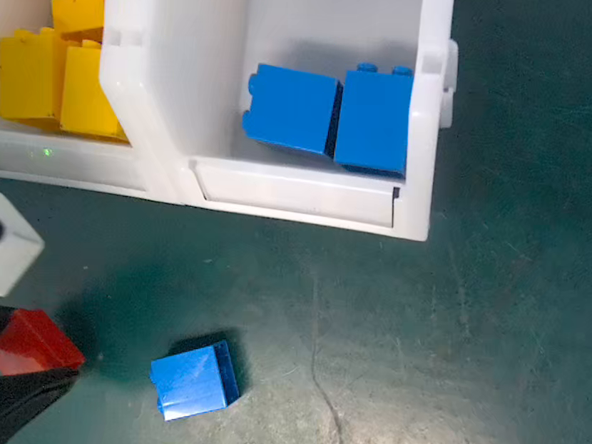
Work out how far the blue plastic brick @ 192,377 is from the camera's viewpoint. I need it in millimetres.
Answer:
I'd estimate 255 mm.
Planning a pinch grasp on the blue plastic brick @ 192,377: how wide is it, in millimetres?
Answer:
Close to 41 mm.
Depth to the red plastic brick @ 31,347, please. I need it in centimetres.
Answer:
The red plastic brick @ 31,347 sits about 25.7 cm away.
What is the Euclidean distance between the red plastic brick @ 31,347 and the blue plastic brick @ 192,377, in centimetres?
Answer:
Best guess: 8.8 cm.
